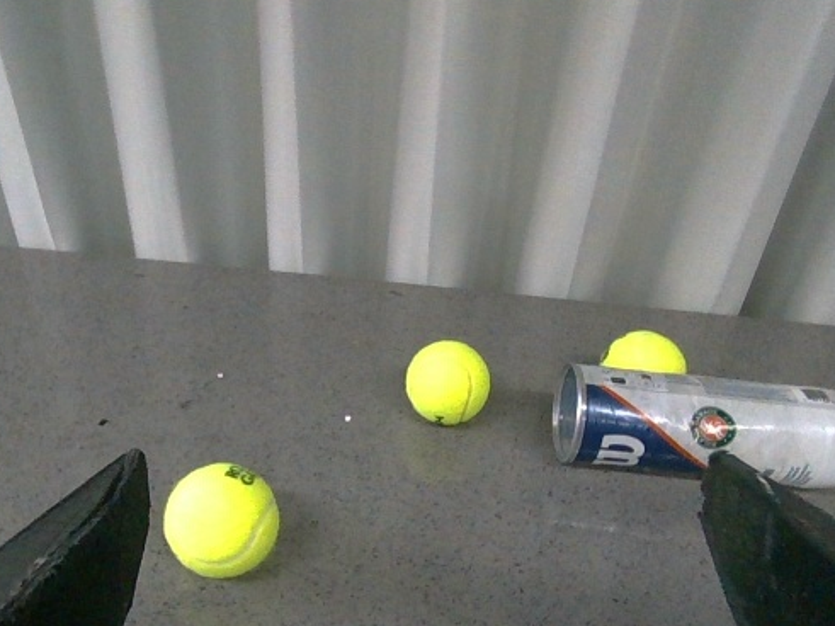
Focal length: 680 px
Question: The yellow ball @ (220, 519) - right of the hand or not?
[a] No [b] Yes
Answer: a

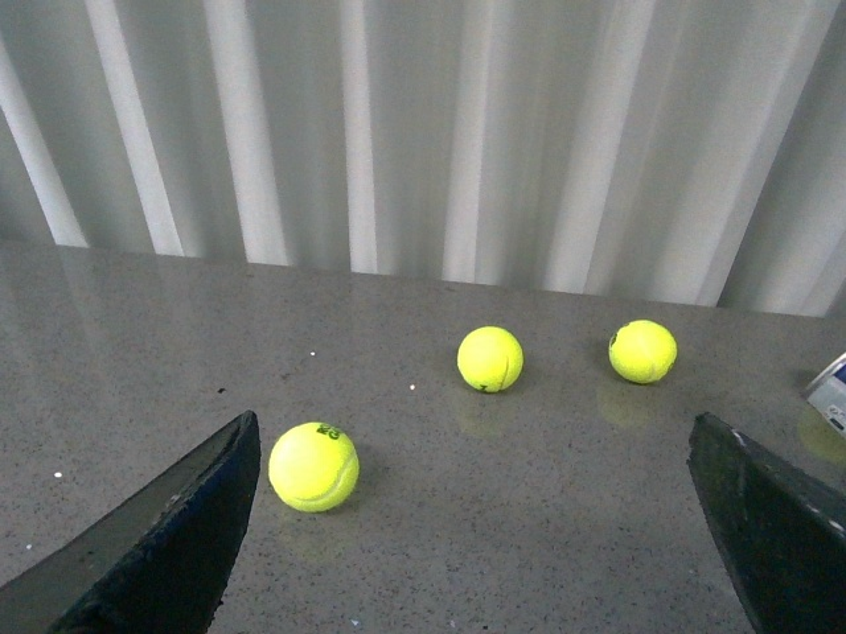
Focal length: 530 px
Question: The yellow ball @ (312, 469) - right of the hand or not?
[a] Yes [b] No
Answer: b

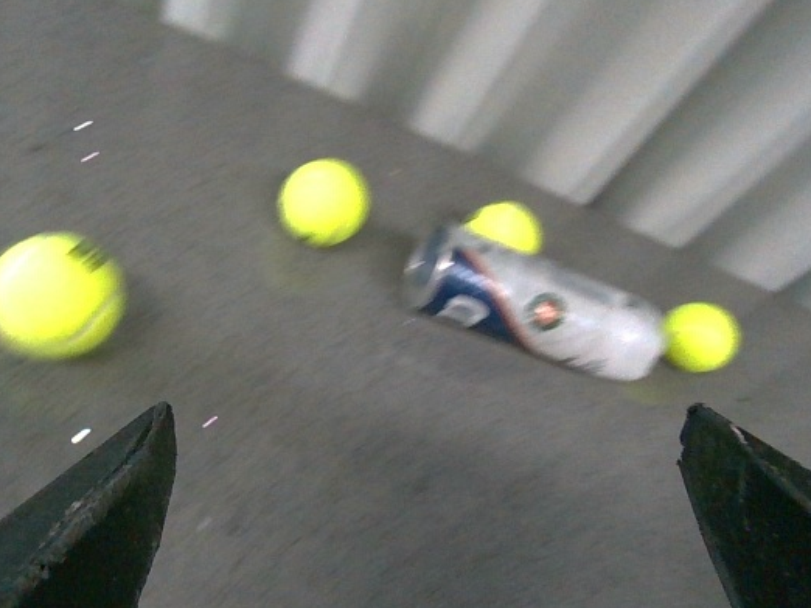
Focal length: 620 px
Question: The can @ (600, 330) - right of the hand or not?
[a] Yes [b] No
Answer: a

